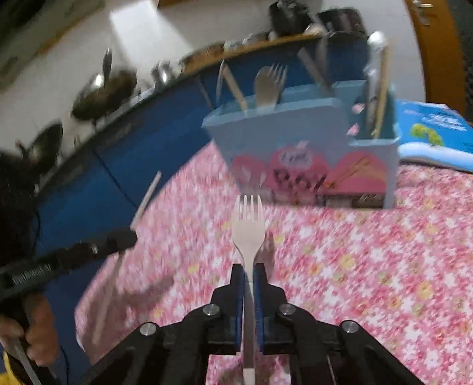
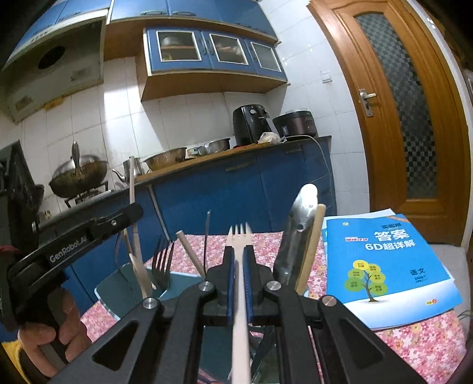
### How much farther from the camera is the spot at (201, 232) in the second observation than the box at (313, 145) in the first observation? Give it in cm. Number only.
51.0

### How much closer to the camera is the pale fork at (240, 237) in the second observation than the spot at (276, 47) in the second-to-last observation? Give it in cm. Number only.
47.2

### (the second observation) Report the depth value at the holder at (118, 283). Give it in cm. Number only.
15.7

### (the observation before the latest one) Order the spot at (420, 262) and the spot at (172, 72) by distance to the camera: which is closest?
spot at (420, 262)

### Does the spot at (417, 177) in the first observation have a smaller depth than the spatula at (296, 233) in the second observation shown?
no

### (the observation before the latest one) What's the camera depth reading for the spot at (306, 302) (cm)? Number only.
12.6

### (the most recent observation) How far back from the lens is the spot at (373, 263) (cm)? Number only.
19.4

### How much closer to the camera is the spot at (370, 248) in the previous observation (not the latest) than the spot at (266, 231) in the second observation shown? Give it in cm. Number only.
72.9

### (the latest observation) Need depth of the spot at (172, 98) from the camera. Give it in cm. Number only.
101.0

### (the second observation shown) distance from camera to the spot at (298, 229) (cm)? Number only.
9.3

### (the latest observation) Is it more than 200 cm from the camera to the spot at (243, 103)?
no

